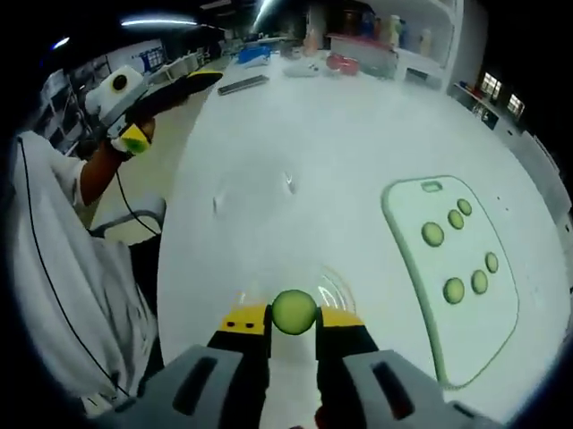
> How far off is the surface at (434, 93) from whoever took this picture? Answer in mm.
It's roughly 580 mm from the lens.
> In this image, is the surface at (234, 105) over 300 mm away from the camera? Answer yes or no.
yes
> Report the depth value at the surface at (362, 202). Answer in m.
Estimated at 0.213 m.
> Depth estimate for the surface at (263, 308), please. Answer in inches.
About 4.0 in.
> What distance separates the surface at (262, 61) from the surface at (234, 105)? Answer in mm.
About 551 mm.
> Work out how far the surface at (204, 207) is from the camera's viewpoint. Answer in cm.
I'd say 21.4 cm.
